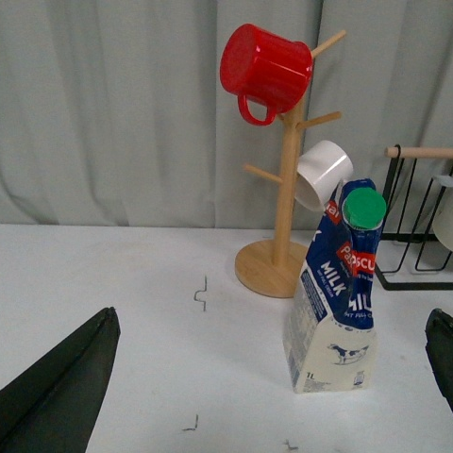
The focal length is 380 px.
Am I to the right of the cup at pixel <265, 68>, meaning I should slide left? No.
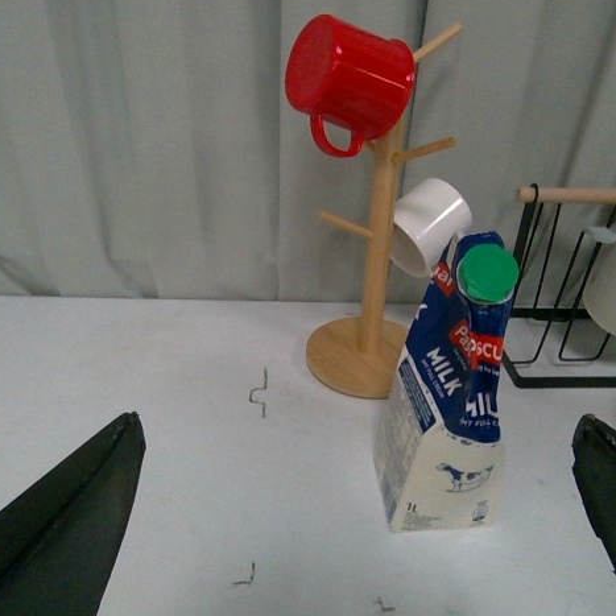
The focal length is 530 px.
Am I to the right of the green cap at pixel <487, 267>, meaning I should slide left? No.
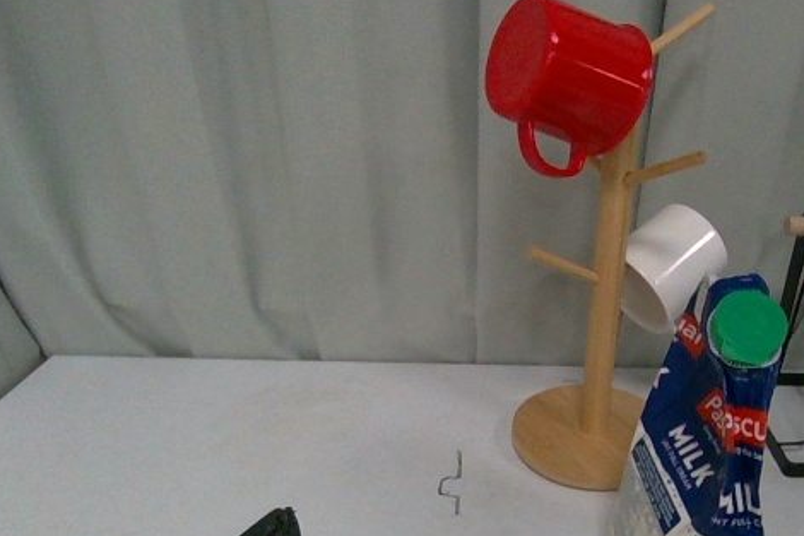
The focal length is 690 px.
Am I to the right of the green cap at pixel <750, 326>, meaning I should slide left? No.
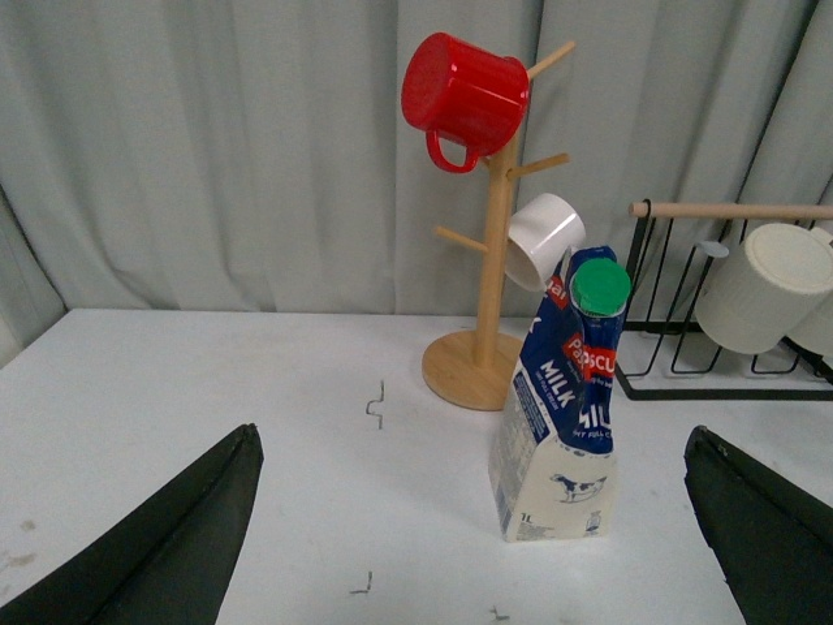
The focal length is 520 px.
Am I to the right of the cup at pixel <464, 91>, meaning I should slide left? No.
